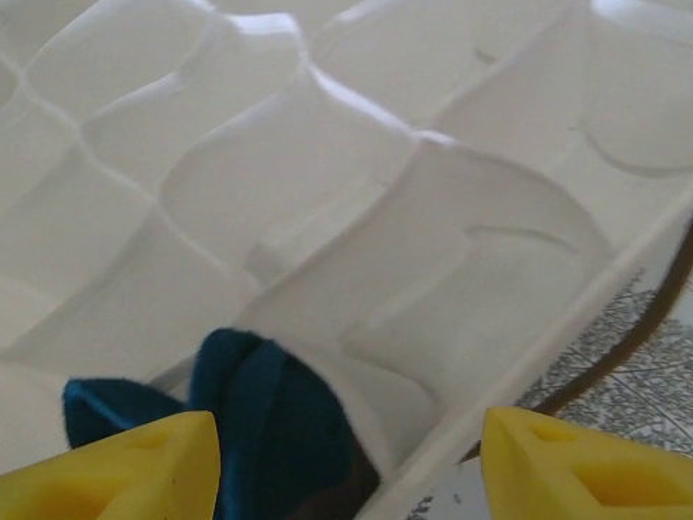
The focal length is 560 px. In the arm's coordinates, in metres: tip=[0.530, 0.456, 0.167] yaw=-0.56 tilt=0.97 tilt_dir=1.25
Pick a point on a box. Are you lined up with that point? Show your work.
Box: pixel (310, 96)
Going straight down, the gripper lands at: (401, 455)
Gap right in the image ≈ -0.029 m
Gap up in the image ≈ 0.123 m
Image right, in the arm's axes = (cos(yaw), sin(yaw)) = (cos(-0.56), sin(-0.56)) = (0.847, -0.531)
Image up, in the arm's axes = (-sin(yaw), cos(yaw)) = (0.531, 0.847)
Move = gap right · image right + gap up · image up = -0.029 · (0.847, -0.531) + 0.123 · (0.531, 0.847) = (0.041, 0.120) m
Goal = tip + move = (0.530, 0.456) + (0.041, 0.120) = (0.571, 0.576) m
Length of the move = √(0.041² + 0.120²) = 0.127 m
Lined up (within 0.02 m)? 0.127 ≥ 0.02, so no
